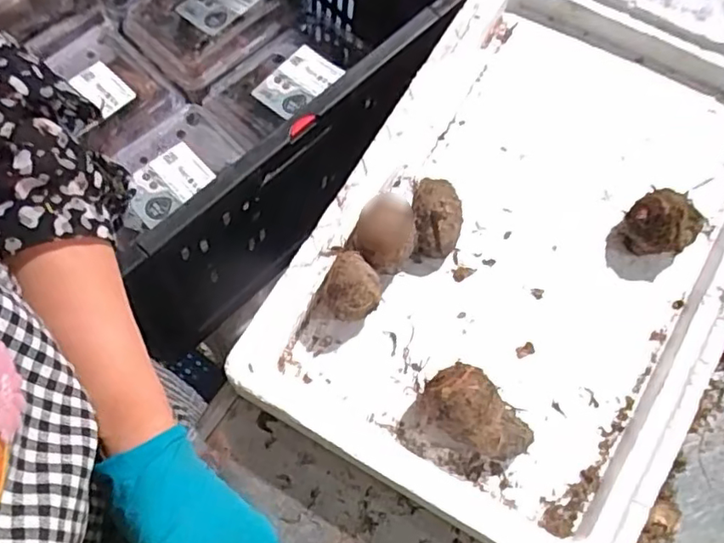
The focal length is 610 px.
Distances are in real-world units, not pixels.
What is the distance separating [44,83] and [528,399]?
1.202 ft

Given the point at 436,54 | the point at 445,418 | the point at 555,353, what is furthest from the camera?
the point at 436,54

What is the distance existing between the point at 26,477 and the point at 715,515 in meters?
0.456

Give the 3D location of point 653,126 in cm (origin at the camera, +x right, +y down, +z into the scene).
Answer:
(23.4, -11.2, 53.9)

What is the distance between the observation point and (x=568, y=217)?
0.507m

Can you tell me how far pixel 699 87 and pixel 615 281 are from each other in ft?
0.647

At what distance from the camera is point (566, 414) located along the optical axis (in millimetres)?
446

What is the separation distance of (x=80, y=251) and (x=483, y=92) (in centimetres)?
38.5

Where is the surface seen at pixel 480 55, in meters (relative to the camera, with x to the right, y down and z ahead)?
(0.100, -0.182, 0.577)

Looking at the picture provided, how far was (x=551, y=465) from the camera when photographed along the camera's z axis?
43.2 cm

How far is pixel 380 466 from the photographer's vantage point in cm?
39.8

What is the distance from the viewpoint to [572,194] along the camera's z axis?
1.698 ft

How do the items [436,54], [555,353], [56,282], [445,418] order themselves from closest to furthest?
[56,282]
[445,418]
[555,353]
[436,54]

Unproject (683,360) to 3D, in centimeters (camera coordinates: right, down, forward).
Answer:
(22.5, 6.6, 44.3)

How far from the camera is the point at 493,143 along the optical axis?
53.9cm

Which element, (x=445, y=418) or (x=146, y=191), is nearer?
(x=445, y=418)

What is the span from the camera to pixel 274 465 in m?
0.438

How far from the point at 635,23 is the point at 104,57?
0.488 m

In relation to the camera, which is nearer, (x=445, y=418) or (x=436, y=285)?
(x=445, y=418)

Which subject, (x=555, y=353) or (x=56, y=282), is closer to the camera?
(x=56, y=282)

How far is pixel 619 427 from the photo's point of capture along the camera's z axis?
44.7cm

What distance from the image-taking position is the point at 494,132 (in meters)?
0.546

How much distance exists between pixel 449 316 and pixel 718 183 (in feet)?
0.805
